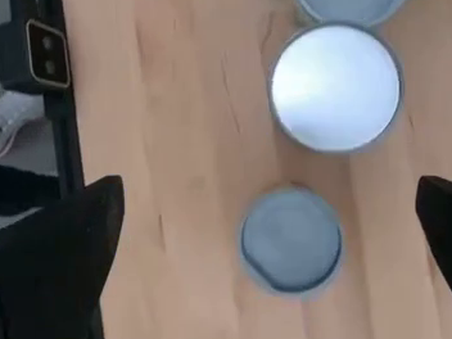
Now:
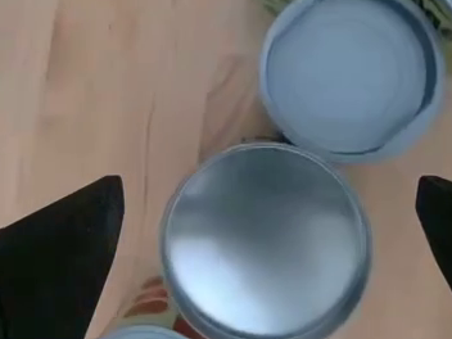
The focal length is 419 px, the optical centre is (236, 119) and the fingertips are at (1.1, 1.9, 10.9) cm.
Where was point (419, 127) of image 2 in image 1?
out of view
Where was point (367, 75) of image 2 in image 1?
out of view
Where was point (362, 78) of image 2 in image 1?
out of view
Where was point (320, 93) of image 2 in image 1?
out of view
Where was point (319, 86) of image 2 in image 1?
out of view
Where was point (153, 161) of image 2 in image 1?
[235, 101]
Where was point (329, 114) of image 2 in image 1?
[347, 5]
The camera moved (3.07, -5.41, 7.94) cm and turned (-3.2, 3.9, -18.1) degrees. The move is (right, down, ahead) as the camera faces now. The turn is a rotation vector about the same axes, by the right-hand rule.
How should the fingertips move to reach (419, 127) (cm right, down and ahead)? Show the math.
Same point in image 1: out of view, so can't triangulate
Estimated depth ≈ 14.4 cm
Right of the camera = (x - centre x) × depth / focal length = (419 - 236) × 14.4 / 419 = 6.3 cm
Down from the camera = (y - centre y) × depth / focal length = (127 - 119) × 14.4 / 419 = 0.3 cm
Offset = (right, down, depth) - fingertips = (6.3, 0.3, 14.4) - (1.1, 1.9, 10.9) = (5.2, -1.6, 3.5) cm
Between the fingers? no
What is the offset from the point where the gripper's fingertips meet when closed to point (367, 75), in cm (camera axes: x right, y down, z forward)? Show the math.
Same point in image 1: out of view, so can't triangulate
Estimated depth ≈ 14.9 cm
Right of the camera = (x - centre x) × depth / focal length = (367 - 236) × 14.9 / 419 = 4.7 cm
Down from the camera = (y - centre y) × depth / focal length = (75 - 119) × 14.9 / 419 = -1.6 cm
Offset = (right, down, depth) - fingertips = (4.7, -1.6, 14.9) - (1.1, 1.9, 10.9) = (3.6, -3.5, 4.0) cm
Between the fingers? no
